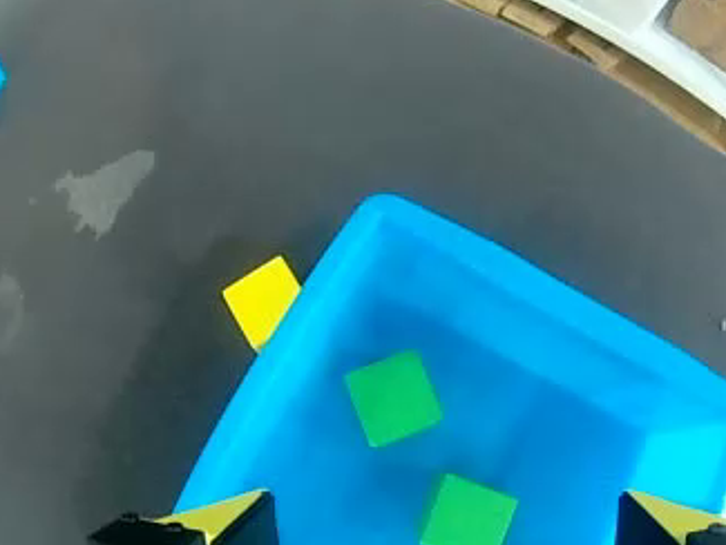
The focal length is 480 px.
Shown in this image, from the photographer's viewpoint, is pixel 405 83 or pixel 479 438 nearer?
pixel 479 438

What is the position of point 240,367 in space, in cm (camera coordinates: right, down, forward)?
(-5.8, 4.2, 21.2)

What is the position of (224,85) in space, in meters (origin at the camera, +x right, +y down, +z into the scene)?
(-0.094, -0.121, 0.282)

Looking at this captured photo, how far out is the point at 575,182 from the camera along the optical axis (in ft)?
0.795

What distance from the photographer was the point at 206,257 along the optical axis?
23.5cm

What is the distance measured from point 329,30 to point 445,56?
0.083m

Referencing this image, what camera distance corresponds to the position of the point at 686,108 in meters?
1.177

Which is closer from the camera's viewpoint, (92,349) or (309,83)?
(92,349)

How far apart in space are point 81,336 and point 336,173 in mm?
164

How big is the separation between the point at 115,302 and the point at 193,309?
0.050 meters

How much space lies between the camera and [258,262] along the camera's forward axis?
23.2 cm

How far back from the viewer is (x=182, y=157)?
0.262m

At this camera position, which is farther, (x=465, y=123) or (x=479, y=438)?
(x=465, y=123)

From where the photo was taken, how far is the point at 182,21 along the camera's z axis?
31.9 centimetres

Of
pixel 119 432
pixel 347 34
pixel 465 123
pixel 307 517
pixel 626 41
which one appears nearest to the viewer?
pixel 307 517

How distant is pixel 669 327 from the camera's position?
0.207 m

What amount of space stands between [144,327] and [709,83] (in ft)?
4.827

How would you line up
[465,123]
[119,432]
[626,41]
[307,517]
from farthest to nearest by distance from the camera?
[626,41], [465,123], [119,432], [307,517]

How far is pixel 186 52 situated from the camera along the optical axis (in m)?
0.301

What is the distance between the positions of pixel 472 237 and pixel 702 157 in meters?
0.222

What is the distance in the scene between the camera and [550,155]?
249mm

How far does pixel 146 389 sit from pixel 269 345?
0.356 ft

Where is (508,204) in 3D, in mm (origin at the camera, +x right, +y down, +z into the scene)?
(74, -37, 238)
